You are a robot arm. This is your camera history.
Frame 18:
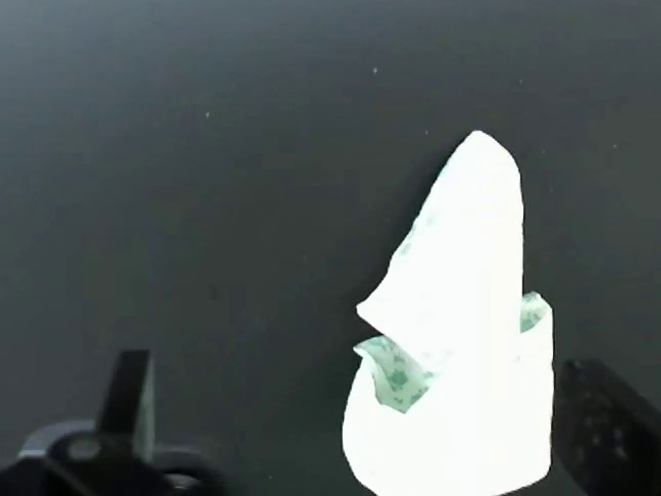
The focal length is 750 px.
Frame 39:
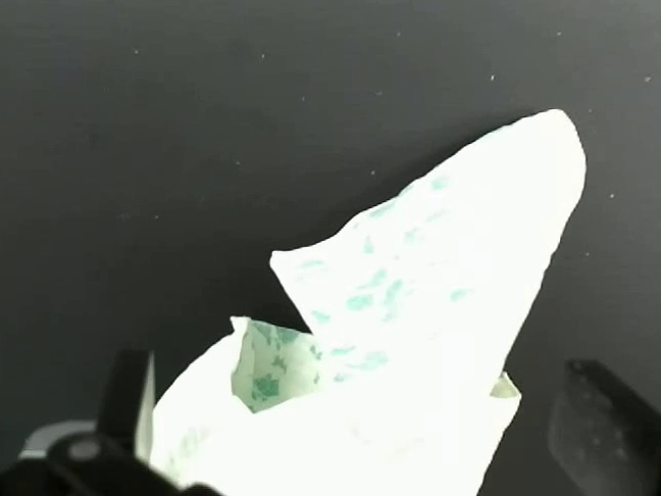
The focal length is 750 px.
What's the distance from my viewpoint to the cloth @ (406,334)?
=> It's roughly 299 millimeters from the lens.
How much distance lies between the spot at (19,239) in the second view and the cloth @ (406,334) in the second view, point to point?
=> ~245 millimeters
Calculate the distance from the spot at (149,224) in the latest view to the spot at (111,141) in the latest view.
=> My estimate is 50 millimeters.
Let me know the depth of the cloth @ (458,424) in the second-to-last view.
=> That's 490 millimeters.
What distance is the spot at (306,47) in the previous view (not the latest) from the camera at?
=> Around 529 millimeters.
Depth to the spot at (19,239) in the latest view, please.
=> About 418 millimeters from the camera.
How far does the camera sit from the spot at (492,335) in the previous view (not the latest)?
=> Its depth is about 485 millimeters.
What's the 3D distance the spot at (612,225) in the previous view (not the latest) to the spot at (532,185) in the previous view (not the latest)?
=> Somewhere around 74 millimeters.
